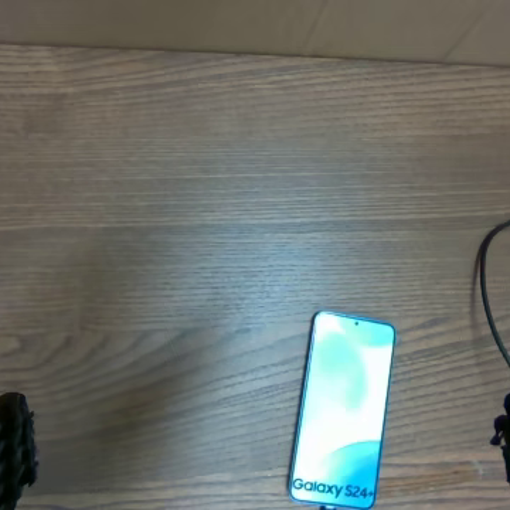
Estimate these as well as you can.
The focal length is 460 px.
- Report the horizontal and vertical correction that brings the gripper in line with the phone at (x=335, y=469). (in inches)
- 2.6 inches to the right, then 10.1 inches down.
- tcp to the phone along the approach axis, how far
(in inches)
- 7.7 inches.
